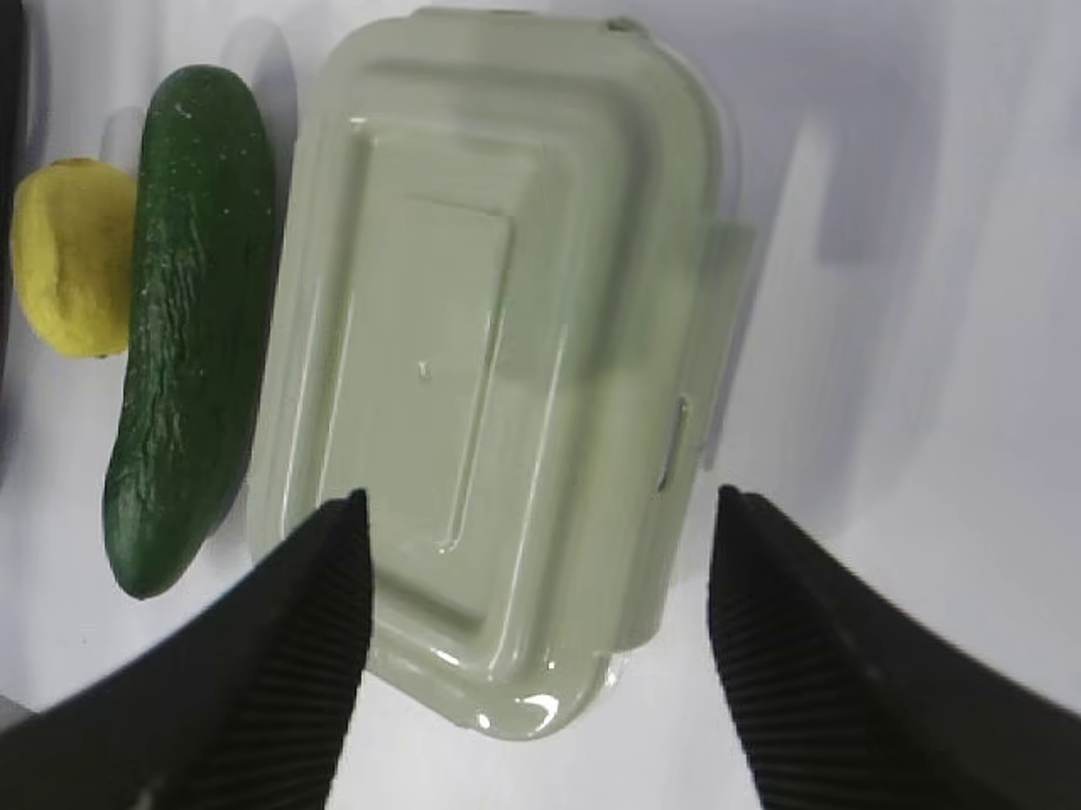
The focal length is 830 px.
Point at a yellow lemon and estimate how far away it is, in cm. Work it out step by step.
Position in the image: (73, 223)
Endpoints: (65, 353), (77, 159)
Size in pixels = √((77 - 65)² + (353 - 159)²) = 194 px
Physical size ≈ 6.5 cm
Depth = focal length × physical size / size in pixels = 830 × 6.5 / 194 = 27.8 cm
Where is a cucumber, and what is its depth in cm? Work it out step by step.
Position in the image: (205, 210)
Endpoints: (167, 587), (223, 70)
Size in pixels = √((223 - 167)² + (587 - 70)²) = 520 px
Physical size ≈ 16.4 cm
Depth = focal length × physical size / size in pixels = 830 × 16.4 / 520 = 26.2 cm
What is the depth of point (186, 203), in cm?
23.9
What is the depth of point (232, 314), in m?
0.252
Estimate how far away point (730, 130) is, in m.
0.195
